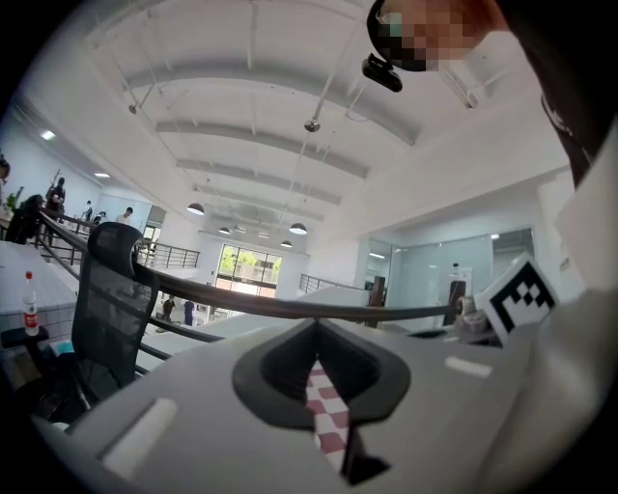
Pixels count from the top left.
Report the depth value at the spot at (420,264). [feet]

11.0 feet

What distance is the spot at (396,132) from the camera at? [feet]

6.0 feet

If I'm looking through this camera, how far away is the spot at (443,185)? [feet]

5.0 feet

